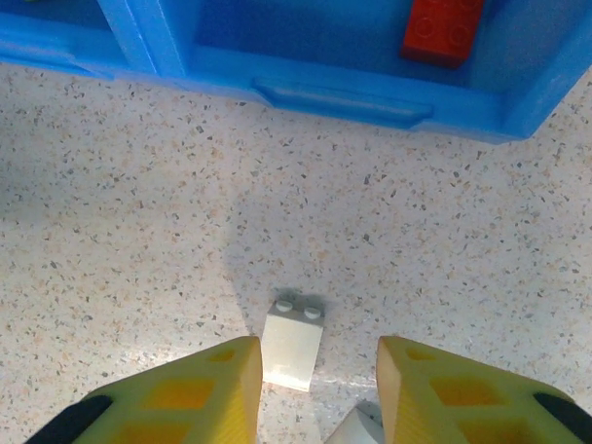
Query: Suppose the red lego near (446, 10) stays put and the small white brick near (293, 332) is blown away from it. Would the small white brick near (293, 332) drift to the right in the photo?
Result: No.
Query: Tap the small white brick near (293, 332) on its right side, camera view. Does the small white brick near (293, 332) end up farther or closer, relative to the red lego near (446, 10)?
Result: Farther.
